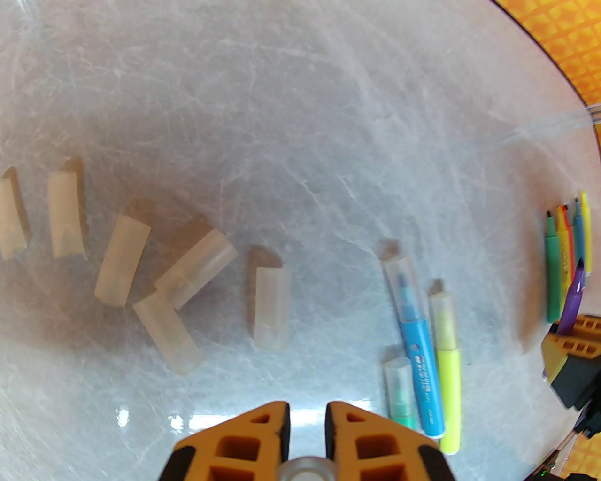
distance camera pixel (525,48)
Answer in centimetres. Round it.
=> 27 cm
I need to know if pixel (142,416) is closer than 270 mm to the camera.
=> yes
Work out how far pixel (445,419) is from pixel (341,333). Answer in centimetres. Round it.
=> 12 cm
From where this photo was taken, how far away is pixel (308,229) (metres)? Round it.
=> 0.15 m
